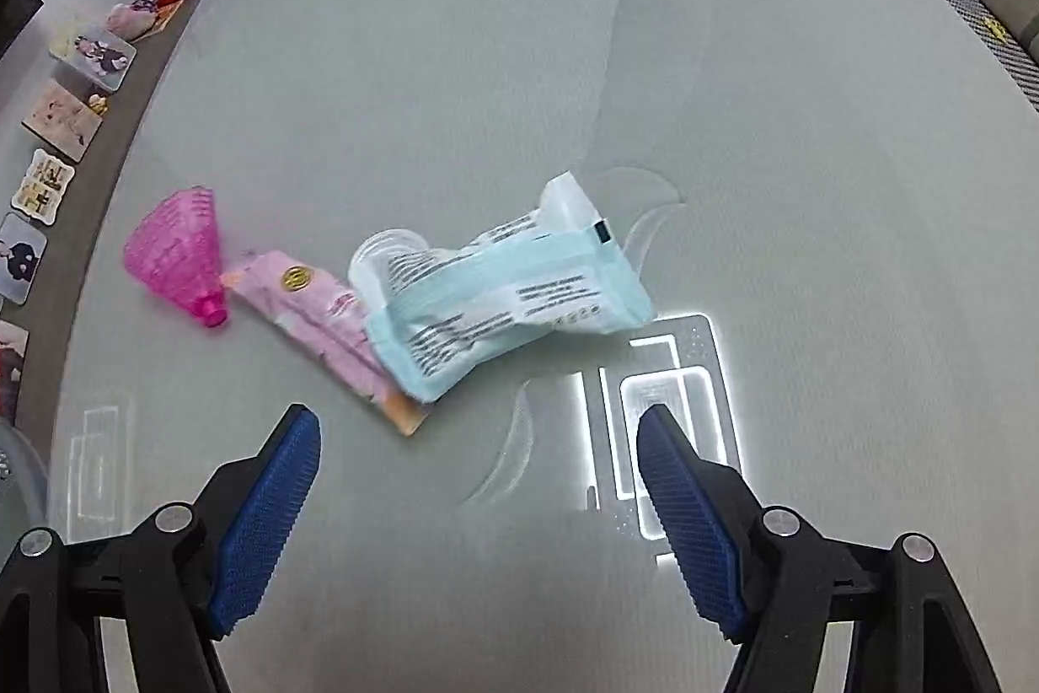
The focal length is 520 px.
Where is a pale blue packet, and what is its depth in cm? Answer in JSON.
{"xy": [510, 292], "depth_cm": 19.1}
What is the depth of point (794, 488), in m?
0.179
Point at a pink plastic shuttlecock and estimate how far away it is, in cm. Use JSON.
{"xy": [177, 258], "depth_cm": 23.6}
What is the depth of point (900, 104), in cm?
26.5
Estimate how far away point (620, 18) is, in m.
0.325
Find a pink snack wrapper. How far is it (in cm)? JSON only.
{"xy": [324, 330], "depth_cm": 22.2}
